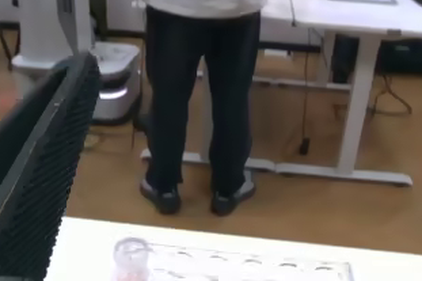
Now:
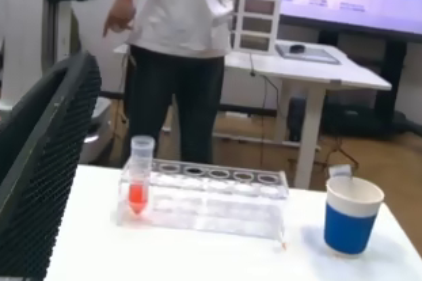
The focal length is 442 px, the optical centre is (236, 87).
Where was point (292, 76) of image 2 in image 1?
[341, 27]
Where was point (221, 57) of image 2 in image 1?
[256, 12]
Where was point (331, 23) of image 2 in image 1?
out of view
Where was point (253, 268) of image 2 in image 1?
out of view
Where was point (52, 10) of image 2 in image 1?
out of view
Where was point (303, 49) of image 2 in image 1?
out of view
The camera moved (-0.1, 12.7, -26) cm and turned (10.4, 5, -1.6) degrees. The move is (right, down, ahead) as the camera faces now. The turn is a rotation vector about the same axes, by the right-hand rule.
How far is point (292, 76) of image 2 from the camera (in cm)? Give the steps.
Same point in image 1: (341, 27)
Lens distortion: small
Corrected for the turn = (341, 27) rotated by (-10.4, -5, 1.6) degrees = (301, 110)
Disparity in y = 110 − 76 = 34 px
Pixels from centre = 110 − 87 = 23 px
Depth = (focal length × move down − pixels from centre × move ahead) / disparity = (442 × 12.7 − 23 × (-26)) / 34 = (5613.4 − (-598)) / 34 = 6211.4 / 34 = 182.7 cm
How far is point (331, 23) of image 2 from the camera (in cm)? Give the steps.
Same point in image 1: out of view, so can't triangulate
Depth ≈ 320.9 cm
